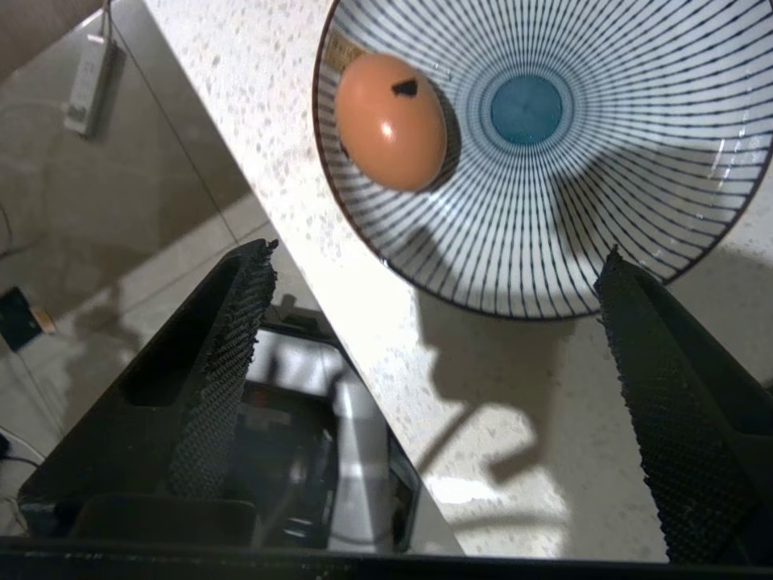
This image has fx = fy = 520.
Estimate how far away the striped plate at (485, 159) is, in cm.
20.0
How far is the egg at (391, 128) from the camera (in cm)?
19.7
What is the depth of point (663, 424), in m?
0.092
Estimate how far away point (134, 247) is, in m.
1.167
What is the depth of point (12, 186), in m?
1.198
